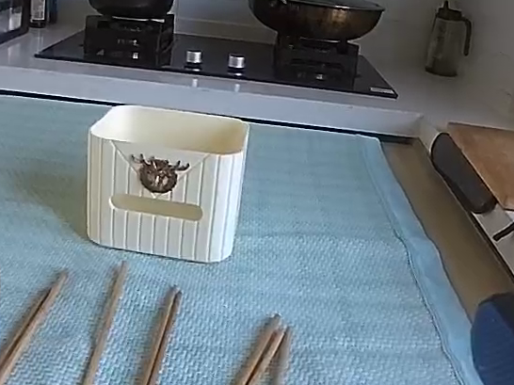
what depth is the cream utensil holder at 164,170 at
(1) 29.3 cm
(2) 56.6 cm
(2) 56.6 cm
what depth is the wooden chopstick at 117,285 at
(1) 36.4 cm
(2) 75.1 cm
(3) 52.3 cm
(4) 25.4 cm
(3) 52.3 cm
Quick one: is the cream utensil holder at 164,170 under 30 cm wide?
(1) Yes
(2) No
(1) Yes
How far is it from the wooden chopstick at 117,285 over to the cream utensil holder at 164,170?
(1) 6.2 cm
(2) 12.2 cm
(2) 12.2 cm
